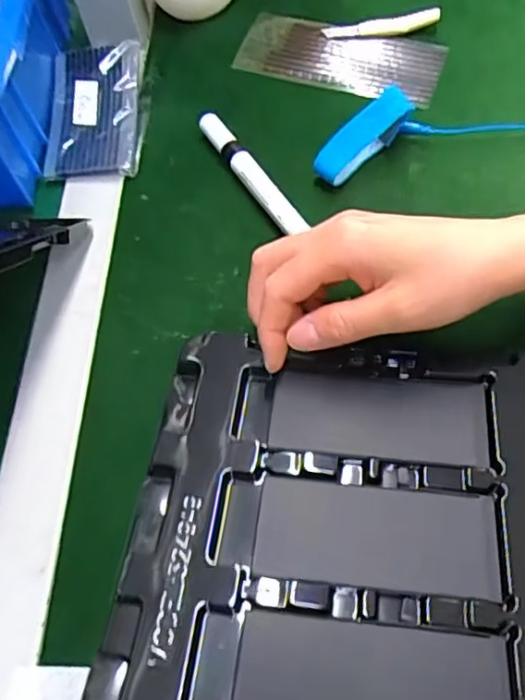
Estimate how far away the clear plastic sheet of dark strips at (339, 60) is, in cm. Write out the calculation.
Edges: (243, 39), (440, 76)
True size ≈ 14.9 cm
Size in the image = √((440 − 243)² + (76 − 39)²) = 200 px
Focal length ≈ 610 px
Distance from the camera = focal length × true size / size in the image = 610 × 14.9 / 200 = 45.4 cm
